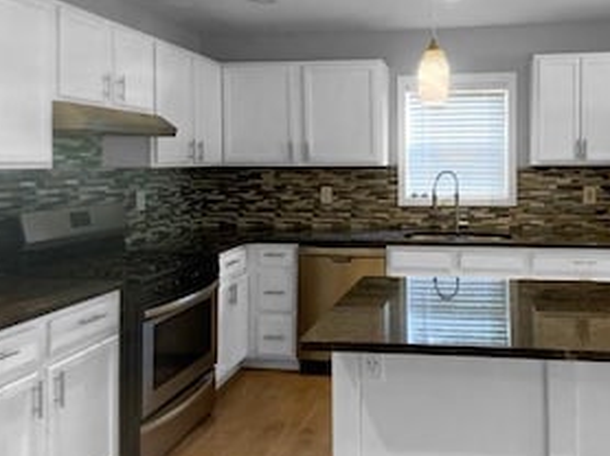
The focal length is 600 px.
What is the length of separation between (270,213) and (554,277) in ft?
7.44

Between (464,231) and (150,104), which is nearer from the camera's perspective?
(150,104)

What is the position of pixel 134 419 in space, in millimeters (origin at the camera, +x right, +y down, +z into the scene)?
(-709, 824, 2910)

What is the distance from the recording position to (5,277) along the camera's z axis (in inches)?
119

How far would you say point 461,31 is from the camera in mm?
4356

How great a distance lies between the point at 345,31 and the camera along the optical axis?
461cm

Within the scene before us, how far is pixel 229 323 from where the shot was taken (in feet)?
13.5

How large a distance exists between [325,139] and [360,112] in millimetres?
332

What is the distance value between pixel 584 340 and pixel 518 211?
9.40ft

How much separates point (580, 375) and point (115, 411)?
200cm

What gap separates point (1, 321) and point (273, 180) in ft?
9.58

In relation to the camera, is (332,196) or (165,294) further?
(332,196)

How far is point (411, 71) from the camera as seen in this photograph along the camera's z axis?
14.7 ft

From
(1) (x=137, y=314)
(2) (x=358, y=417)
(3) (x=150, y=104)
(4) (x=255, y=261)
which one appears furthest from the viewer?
(4) (x=255, y=261)

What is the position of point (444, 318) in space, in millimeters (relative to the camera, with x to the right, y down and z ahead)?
(471, 295, 1977)

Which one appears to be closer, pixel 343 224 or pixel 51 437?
pixel 51 437

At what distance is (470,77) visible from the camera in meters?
4.32

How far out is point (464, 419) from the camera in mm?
2039

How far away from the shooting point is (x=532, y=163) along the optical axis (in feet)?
13.4

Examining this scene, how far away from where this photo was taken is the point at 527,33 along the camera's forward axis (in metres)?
4.21

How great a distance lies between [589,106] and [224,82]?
2.68 metres

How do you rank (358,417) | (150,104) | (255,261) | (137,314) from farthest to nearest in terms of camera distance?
(255,261) > (150,104) > (137,314) > (358,417)

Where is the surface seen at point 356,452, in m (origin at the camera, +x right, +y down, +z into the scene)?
(0.20, 0.76, 2.16)
